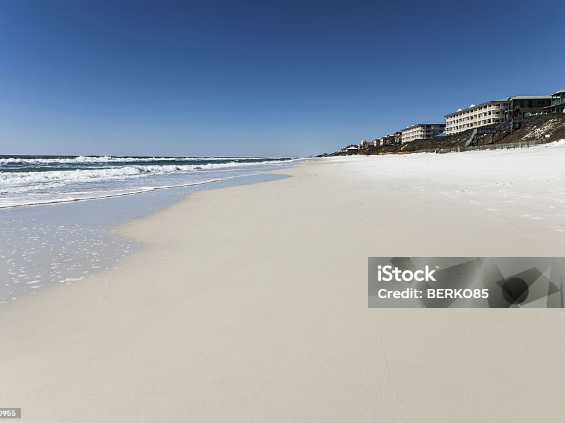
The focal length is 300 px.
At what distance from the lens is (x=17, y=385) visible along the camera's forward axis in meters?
1.90

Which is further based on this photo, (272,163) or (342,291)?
(272,163)

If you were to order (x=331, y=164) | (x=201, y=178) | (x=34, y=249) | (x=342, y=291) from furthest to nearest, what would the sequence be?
(x=331, y=164) > (x=201, y=178) > (x=34, y=249) > (x=342, y=291)

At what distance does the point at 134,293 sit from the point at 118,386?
1.37 meters

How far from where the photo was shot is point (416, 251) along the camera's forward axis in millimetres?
3782

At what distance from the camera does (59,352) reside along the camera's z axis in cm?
219

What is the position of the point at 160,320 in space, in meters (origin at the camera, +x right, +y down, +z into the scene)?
(-0.98, 0.89, 2.55)

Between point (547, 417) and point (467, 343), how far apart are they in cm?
59

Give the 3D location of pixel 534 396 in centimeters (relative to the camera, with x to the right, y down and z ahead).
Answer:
(135, 99, 155)

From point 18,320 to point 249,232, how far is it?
3.17m

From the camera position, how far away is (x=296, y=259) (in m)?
3.83

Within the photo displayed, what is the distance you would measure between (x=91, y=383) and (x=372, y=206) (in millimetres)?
6178

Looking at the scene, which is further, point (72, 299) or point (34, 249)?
point (34, 249)

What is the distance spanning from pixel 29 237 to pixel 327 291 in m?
5.25

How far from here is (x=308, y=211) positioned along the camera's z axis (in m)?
6.98

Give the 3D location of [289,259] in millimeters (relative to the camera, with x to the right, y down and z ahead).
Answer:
(93, 609, 3873)

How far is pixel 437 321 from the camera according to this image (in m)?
2.31

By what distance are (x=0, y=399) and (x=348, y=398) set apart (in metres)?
1.95

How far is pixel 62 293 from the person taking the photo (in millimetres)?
3174

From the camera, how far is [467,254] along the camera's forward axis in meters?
3.55

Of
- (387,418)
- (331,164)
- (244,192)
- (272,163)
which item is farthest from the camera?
(272,163)

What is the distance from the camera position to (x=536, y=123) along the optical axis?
137 ft
